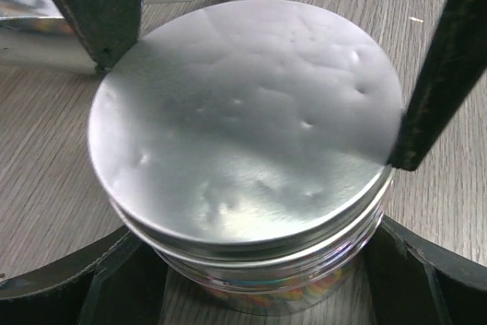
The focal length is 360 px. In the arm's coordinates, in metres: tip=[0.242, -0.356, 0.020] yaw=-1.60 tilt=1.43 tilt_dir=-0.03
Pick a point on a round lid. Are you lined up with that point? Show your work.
Round lid: at (244, 124)
Spot straight below the gripper: (268, 217)
Offset right in the image ≈ -0.001 m
Offset up in the image ≈ -0.008 m (measured parallel to the ground, though from here the point appears above the landing spot)
Image right, in the arm's axes = (cos(yaw), sin(yaw)) = (cos(-1.60), sin(-1.60)) = (-0.029, -1.000)
Image up, in the arm's axes = (-sin(yaw), cos(yaw)) = (1.000, -0.029)
Move = offset right × image right + offset up × image up = -0.001 × (-0.029, -1.000) + (-0.008) × (1.000, -0.029) = (-0.008, 0.001) m
New position = tip + move = (0.242, -0.356) + (-0.008, 0.001) = (0.234, -0.355) m
Length of the move = √((-0.008)² + 0.001²) = 0.008 m
Lined up (within 0.02 m)? 0.008 < 0.02, so yes
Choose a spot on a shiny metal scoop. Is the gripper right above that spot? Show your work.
Shiny metal scoop: at (25, 30)
Spot straight below the gripper: (268, 217)
Offset right in the image ≈ -0.099 m
Offset up in the image ≈ 0.067 m
Image right, in the arm's axes = (cos(yaw), sin(yaw)) = (cos(-1.60), sin(-1.60)) = (-0.029, -1.000)
Image up, in the arm's axes = (-sin(yaw), cos(yaw)) = (1.000, -0.029)
Move = offset right × image right + offset up × image up = -0.099 × (-0.029, -1.000) + 0.067 × (1.000, -0.029) = (0.070, 0.097) m
New position = tip + move = (0.242, -0.356) + (0.070, 0.097) = (0.312, -0.259) m
Length of the move = √(0.070² + 0.097²) = 0.120 m
Lined up (within 0.02 m)? 0.120 ≥ 0.02, so no
